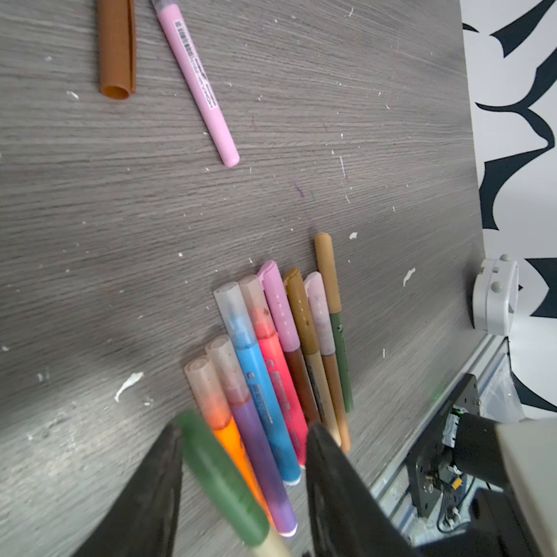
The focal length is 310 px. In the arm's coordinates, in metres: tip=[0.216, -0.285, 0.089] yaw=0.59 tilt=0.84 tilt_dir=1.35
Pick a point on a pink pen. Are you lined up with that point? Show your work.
Pink pen: pixel (197, 82)
Where the gripper would land if lowered vertically: (140, 385)
Offset right in the picture: about 0.024 m
Offset up in the picture: about 0.151 m
Picture right, in the arm's axes = (cos(yaw), sin(yaw)) = (cos(0.59), sin(0.59)) = (0.831, 0.556)
Picture up, in the arm's axes = (-sin(yaw), cos(yaw)) = (-0.556, 0.831)
Move = offset right * picture right + offset up * picture up = 0.024 * (0.831, 0.556) + 0.151 * (-0.556, 0.831) = (-0.064, 0.139) m
Target = tip + move = (0.216, -0.285) + (-0.064, 0.139) = (0.152, -0.146) m
Distance to move = sqrt((-0.064)^2 + 0.139^2) = 0.153 m
Lined up (within 0.02 m)? 0.153 >= 0.02, so no
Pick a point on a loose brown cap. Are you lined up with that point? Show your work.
Loose brown cap: pixel (115, 47)
Where the gripper would land if lowered vertically: (140, 385)
Offset right in the picture: about -0.020 m
Offset up in the picture: about 0.148 m
Picture right, in the arm's axes = (cos(yaw), sin(yaw)) = (cos(0.59), sin(0.59)) = (0.831, 0.556)
Picture up, in the arm's axes = (-sin(yaw), cos(yaw)) = (-0.556, 0.831)
Move = offset right * picture right + offset up * picture up = -0.020 * (0.831, 0.556) + 0.148 * (-0.556, 0.831) = (-0.099, 0.112) m
Target = tip + move = (0.216, -0.285) + (-0.099, 0.112) = (0.117, -0.173) m
Distance to move = sqrt((-0.099)^2 + 0.112^2) = 0.149 m
Lined up (within 0.02 m)? 0.149 >= 0.02, so no
